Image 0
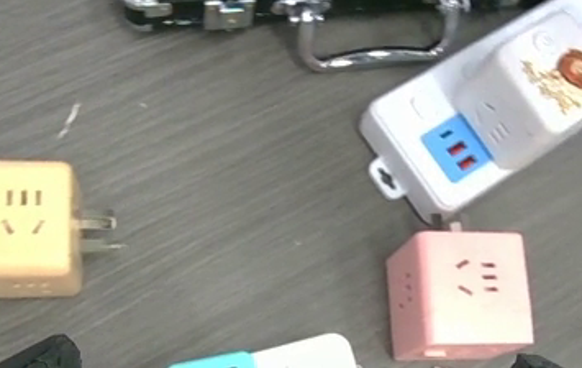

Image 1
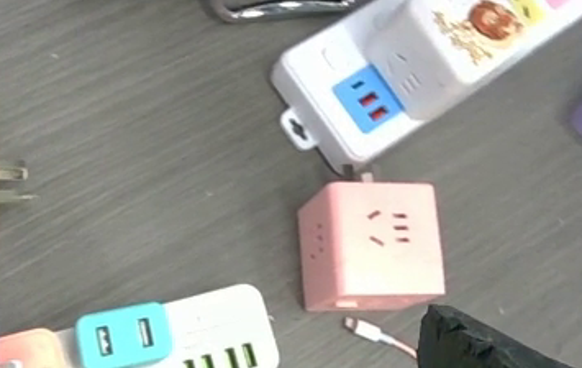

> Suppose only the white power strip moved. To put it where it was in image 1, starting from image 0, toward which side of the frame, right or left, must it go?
Left.
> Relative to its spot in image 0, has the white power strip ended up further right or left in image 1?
Left.
